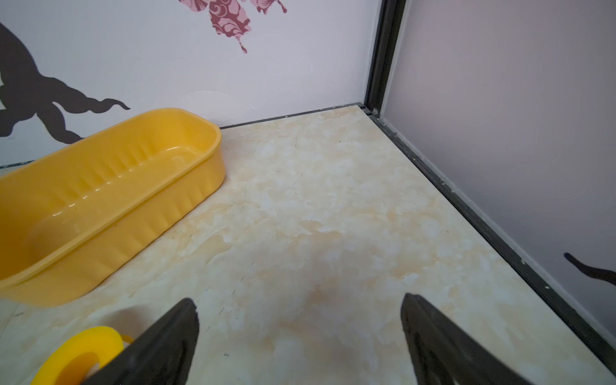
Relative to the claw's center line in the wrist camera, how far up or down is the plain yellow spool at 95,346? A rough figure will do.
9cm down
Could you estimate how far the smooth orange storage box at 93,201 is from the fingertips of the gripper? A rough figure will do.
34cm
Determine if the end effector, advanced 2cm along its pointing direction, would still be short of the plain yellow spool at 95,346. Reply YES or NO.
YES
